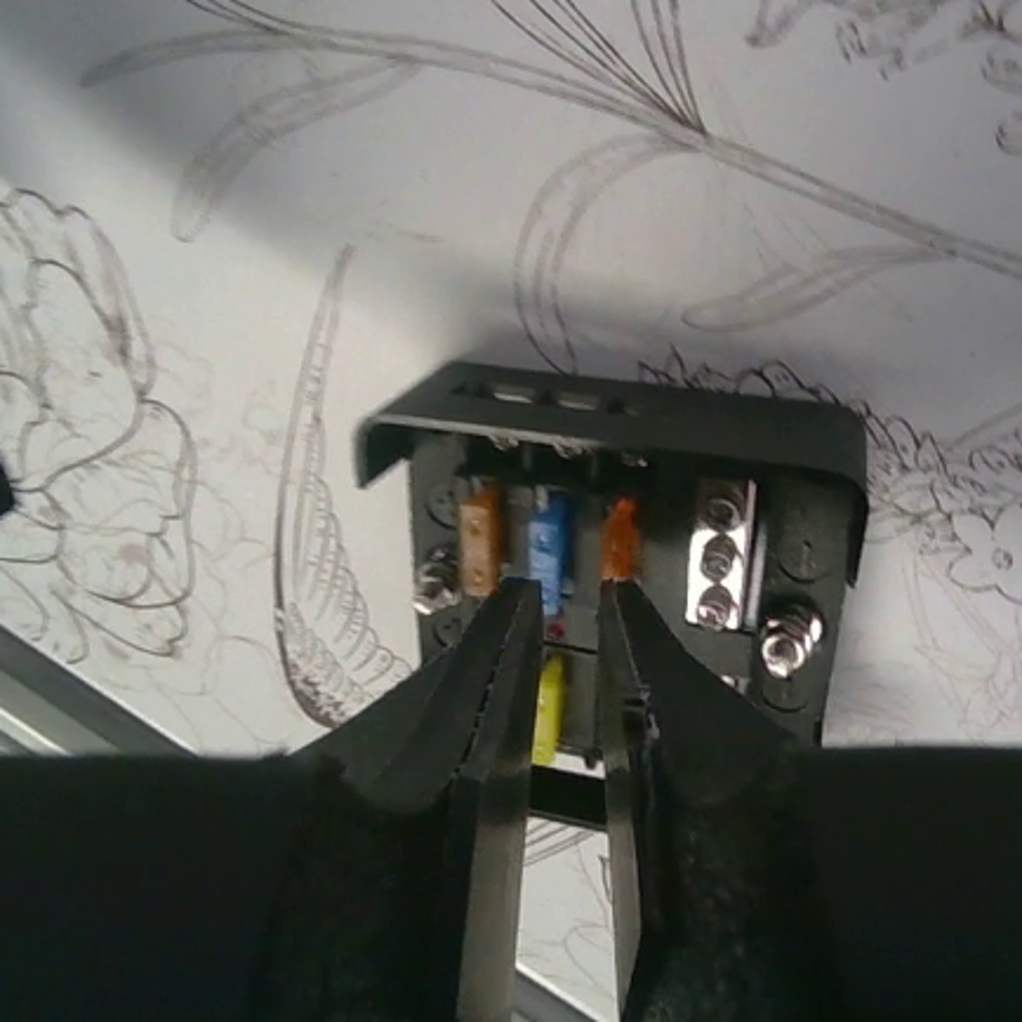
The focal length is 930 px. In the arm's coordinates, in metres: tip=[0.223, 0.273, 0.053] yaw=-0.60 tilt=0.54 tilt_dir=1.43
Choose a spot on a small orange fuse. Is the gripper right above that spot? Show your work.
Small orange fuse: pixel (618, 540)
Going straight down, the gripper lands at: (578, 548)
Error right in the image ≈ 0.007 m
Error up in the image ≈ 0.004 m
Image right, in the arm's axes = (cos(yaw), sin(yaw)) = (cos(-0.60), sin(-0.60)) = (0.825, -0.565)
Image up, in the arm's axes = (-sin(yaw), cos(yaw)) = (0.565, 0.825)
Move = error right * image right + error up * image up = 0.007 * (0.825, -0.565) + 0.004 * (0.565, 0.825) = (0.008, -0.001) m
Target = tip + move = (0.223, 0.273) + (0.008, -0.001) = (0.231, 0.272) m
Length of the move = sqrt(0.008^2 + (-0.001)^2) = 0.008 m
Lined up (within 0.02 m)? 0.008 < 0.02, so yes
